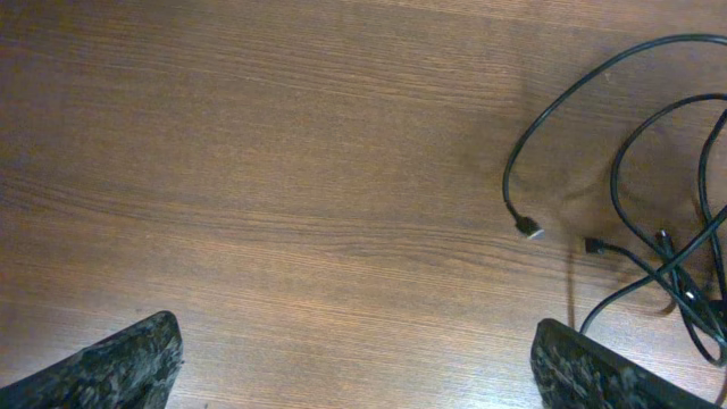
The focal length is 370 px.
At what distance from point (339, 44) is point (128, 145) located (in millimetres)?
257

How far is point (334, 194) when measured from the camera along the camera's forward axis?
0.396 meters

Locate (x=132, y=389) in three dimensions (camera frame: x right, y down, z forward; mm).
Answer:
(-48, 38, 76)

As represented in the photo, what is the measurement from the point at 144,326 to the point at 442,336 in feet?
1.150

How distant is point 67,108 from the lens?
406 millimetres

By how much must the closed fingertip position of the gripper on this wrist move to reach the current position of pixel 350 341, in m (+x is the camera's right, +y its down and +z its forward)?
(-0.014, 0.110, 0.294)

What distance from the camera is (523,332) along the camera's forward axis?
1.264 ft

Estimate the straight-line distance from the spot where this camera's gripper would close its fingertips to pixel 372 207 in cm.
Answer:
30.1

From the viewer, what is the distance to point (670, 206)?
0.387 meters

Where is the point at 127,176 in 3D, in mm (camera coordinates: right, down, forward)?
(-260, -31, 401)

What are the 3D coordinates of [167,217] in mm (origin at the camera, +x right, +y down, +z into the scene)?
(-214, 13, 398)

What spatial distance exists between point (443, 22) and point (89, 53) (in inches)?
15.60

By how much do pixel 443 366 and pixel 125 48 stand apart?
1.614 feet

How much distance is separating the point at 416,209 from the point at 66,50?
1.406 feet

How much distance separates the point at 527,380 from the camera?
38.3 centimetres

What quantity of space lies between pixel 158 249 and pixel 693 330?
0.572 metres

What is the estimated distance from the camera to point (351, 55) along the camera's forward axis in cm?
40.2

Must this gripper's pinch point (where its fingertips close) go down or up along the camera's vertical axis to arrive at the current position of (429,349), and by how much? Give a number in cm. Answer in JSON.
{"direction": "down", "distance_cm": 11.8}

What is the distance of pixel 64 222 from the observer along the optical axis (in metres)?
0.400

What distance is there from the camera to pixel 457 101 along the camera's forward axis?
15.64 inches

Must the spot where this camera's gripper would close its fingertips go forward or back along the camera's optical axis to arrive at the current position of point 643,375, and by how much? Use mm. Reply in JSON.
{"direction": "back", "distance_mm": 30}

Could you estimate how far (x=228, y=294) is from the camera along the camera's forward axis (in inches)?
15.49
